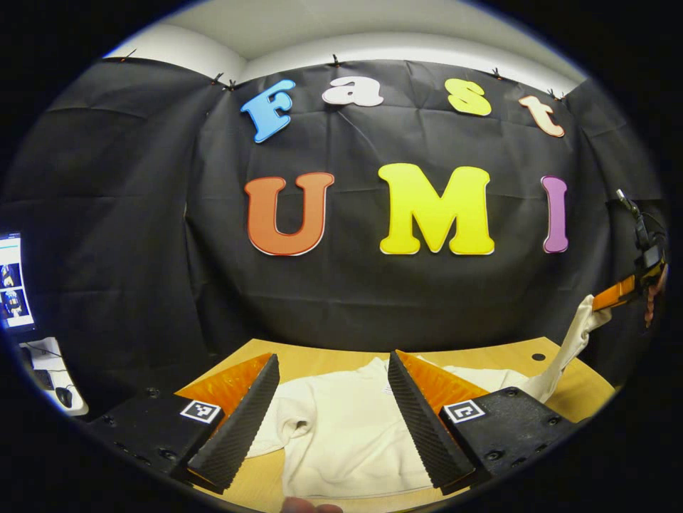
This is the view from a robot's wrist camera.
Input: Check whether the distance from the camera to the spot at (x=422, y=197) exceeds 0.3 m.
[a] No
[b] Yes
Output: [b]
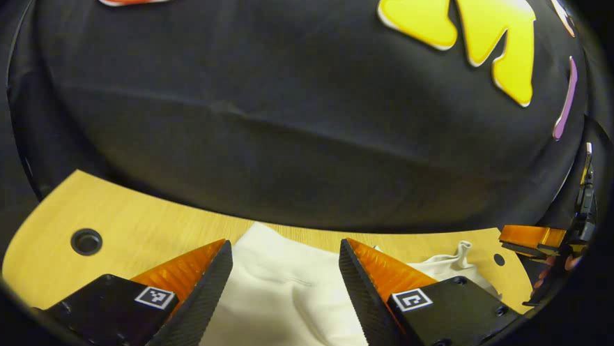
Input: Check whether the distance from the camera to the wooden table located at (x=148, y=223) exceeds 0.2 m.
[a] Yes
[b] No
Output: [a]
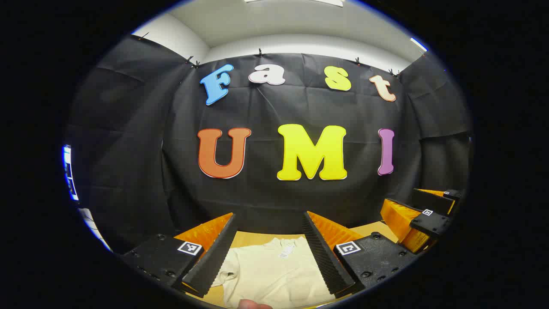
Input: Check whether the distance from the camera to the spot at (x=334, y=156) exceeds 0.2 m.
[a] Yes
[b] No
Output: [a]
